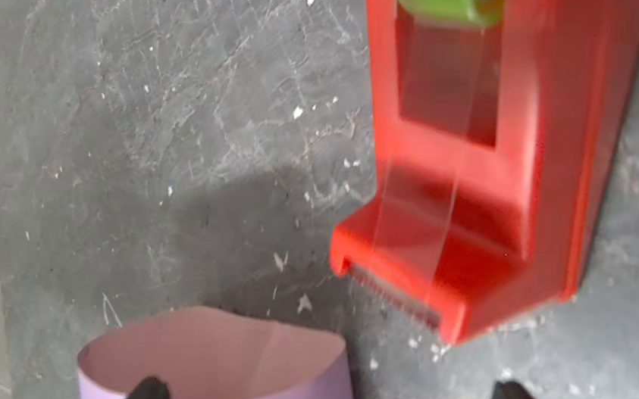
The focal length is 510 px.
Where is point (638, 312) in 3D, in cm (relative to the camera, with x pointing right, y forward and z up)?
(9.6, 15.8, -3.1)

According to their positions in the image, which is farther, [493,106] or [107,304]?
[107,304]

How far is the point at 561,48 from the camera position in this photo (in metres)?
0.106

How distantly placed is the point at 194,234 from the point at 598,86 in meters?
0.261

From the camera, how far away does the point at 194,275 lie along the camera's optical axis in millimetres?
341

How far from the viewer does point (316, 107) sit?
0.780 ft

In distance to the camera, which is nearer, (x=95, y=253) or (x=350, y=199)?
(x=350, y=199)

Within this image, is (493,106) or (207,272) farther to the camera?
(207,272)

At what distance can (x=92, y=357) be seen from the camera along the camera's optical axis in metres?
0.272

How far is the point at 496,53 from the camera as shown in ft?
0.374

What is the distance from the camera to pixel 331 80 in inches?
8.98

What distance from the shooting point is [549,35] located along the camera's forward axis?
0.334ft

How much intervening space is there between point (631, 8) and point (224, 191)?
22.8cm

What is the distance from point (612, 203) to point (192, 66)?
238 mm

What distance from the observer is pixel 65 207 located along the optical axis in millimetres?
492

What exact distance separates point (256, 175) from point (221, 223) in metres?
0.047

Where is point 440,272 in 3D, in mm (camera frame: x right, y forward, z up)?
(30, 129, -16)

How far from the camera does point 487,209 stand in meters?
0.134

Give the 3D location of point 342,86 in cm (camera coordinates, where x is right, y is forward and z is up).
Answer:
(1.0, 22.4, 4.8)

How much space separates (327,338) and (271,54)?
133 millimetres

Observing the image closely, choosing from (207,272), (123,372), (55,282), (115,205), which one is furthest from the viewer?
(55,282)

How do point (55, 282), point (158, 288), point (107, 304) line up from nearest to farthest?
point (158, 288) → point (107, 304) → point (55, 282)
